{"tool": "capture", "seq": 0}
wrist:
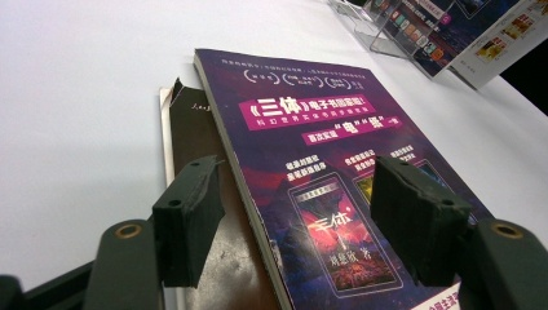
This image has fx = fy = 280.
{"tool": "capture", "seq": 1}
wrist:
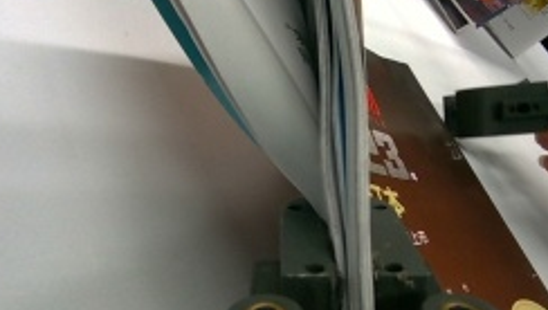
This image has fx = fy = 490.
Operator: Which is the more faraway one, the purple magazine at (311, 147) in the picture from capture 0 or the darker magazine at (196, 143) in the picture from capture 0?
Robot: the purple magazine
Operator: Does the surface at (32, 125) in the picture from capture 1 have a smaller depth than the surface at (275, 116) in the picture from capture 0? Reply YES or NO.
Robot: YES
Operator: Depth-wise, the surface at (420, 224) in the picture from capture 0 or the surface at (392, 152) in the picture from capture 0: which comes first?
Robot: the surface at (420, 224) in the picture from capture 0
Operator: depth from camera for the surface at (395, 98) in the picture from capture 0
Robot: ~12.0 inches
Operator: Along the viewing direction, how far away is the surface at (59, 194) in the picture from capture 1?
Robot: ~4.9 inches
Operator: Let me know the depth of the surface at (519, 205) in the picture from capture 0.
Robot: ~10.1 inches
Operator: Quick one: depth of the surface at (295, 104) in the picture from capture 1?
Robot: ~3.8 inches
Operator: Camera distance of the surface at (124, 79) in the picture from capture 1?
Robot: ~6.4 inches
